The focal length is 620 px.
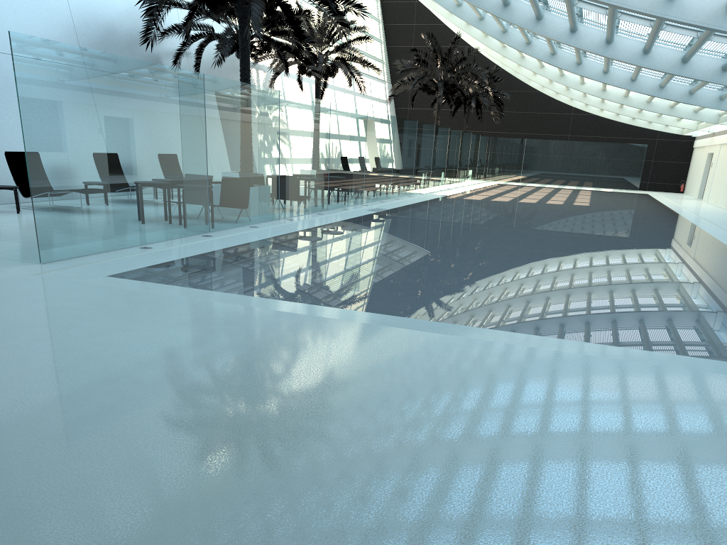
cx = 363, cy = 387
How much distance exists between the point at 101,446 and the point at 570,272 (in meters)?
8.17

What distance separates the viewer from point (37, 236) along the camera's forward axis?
25.8ft

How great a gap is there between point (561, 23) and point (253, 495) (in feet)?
57.1

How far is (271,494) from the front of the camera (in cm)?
305

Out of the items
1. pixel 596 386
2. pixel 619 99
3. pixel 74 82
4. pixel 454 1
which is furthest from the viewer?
pixel 619 99

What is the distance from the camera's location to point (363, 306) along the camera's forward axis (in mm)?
6925

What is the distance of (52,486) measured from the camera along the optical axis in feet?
9.90

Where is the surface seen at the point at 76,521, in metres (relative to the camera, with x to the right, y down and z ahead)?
(-1.28, 0.60, 2.76)

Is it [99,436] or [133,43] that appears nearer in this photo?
[99,436]

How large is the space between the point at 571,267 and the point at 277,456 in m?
8.10

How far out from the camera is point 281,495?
3047mm

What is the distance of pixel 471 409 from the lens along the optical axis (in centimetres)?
420

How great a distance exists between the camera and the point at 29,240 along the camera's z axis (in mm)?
9683

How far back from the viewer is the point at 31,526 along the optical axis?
106 inches

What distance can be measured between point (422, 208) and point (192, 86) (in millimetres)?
10078

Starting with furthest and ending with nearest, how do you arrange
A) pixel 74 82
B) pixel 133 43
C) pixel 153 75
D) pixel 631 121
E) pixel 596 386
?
pixel 631 121 → pixel 133 43 → pixel 153 75 → pixel 74 82 → pixel 596 386

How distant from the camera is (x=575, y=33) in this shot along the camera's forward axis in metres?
16.1

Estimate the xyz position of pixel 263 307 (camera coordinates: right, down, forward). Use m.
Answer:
(-1.07, -0.85, 6.57)

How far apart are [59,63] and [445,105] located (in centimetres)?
3720

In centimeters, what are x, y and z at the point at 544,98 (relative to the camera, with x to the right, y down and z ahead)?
(1133, -1804, 3867)

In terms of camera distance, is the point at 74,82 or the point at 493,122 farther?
the point at 493,122

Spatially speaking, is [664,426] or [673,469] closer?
[673,469]

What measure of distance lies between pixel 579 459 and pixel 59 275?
6583mm
